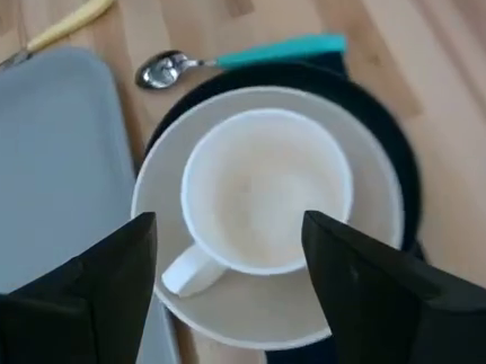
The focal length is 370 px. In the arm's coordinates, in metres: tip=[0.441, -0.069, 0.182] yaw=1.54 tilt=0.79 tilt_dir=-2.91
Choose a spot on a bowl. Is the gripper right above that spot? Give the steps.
Bowl: pixel (367, 202)
Spot straight below the gripper: (263, 267)
Offset right in the picture ~ 0.059 m
Offset up in the picture ~ 0.038 m
Picture right, in the arm's axes = (cos(yaw), sin(yaw)) = (cos(1.54), sin(1.54)) = (0.031, 1.000)
Picture up, in the arm's axes = (-sin(yaw), cos(yaw)) = (-1.000, 0.031)
Move = offset right * picture right + offset up * picture up = 0.059 * (0.031, 1.000) + 0.038 * (-1.000, 0.031) = (-0.036, 0.060) m
Goal = tip + move = (0.441, -0.069) + (-0.036, 0.060) = (0.405, -0.009) m
Length of the move = sqrt((-0.036)**2 + 0.060**2) = 0.070 m
Lined up (within 0.02 m)? 0.070 >= 0.02, so no
